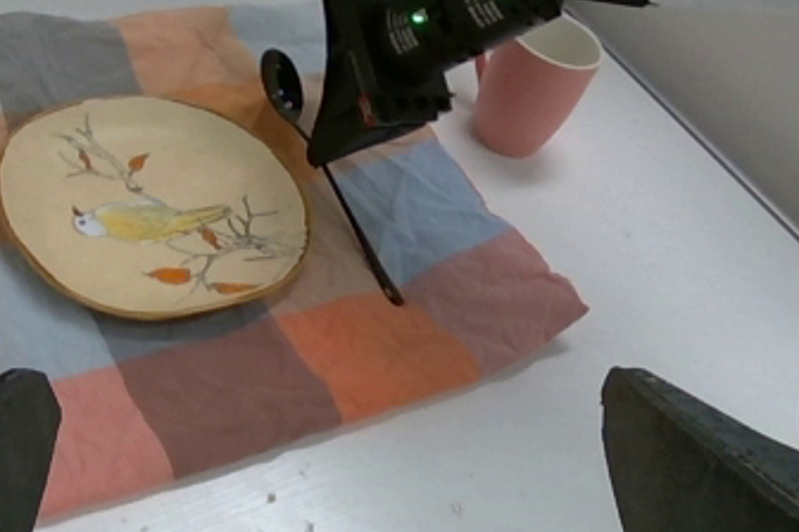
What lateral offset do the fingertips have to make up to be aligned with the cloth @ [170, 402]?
9.8 cm to the left

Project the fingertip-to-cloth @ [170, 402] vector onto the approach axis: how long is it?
19.2 cm

